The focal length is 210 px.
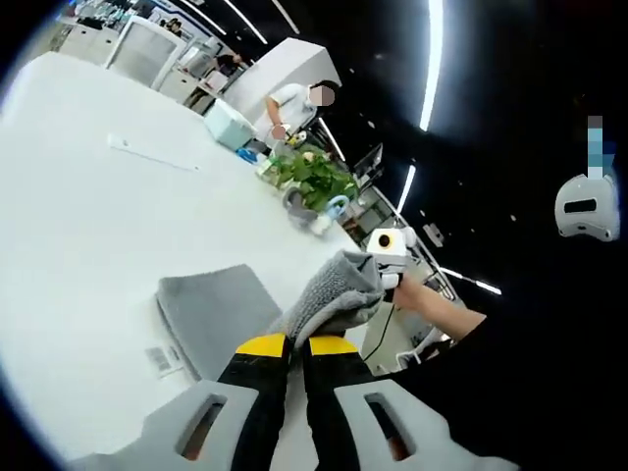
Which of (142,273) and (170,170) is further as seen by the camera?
(170,170)

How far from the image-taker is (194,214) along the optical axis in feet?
1.063

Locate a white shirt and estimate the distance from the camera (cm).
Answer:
(291, 103), 134.6 cm

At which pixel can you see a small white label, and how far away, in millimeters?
(164,360), 130 millimeters

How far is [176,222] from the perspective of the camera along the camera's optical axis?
272 millimetres

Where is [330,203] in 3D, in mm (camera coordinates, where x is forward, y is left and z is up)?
(836, -108, 140)

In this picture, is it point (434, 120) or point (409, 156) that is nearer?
point (434, 120)

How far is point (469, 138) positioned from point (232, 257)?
293.7cm

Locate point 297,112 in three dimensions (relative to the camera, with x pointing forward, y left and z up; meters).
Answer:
(1.379, 0.044, 0.958)

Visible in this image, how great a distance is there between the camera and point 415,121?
8.215 feet

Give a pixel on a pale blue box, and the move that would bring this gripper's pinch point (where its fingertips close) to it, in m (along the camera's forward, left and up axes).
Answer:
(235, 126), offset (0.580, 0.264, 0.492)

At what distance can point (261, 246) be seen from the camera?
0.442 meters

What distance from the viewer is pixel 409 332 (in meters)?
4.588

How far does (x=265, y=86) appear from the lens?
8.462 ft

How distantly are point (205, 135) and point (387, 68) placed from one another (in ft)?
9.157

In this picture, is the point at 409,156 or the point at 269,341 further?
the point at 409,156

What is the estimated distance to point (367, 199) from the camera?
6.546m

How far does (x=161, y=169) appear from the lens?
316 millimetres

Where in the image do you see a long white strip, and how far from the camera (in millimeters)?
(152, 154), 315 millimeters

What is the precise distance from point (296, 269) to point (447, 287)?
243.03 inches

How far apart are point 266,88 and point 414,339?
6432mm

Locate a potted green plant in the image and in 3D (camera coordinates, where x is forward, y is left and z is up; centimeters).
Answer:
(317, 177), at (80.8, -5.5, 24.4)

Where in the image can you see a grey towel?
(329, 295)
